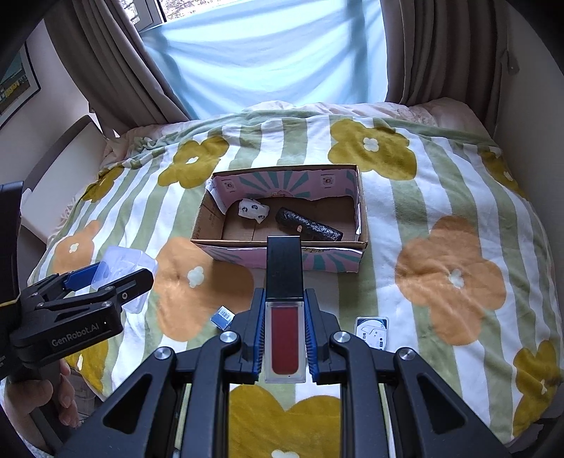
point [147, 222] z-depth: 54 cm
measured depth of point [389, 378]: 6 cm
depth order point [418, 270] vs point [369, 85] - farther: Point [369, 85]
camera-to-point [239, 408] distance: 28 cm
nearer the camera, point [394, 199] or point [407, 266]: Point [407, 266]
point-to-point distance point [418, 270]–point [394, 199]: 16 cm
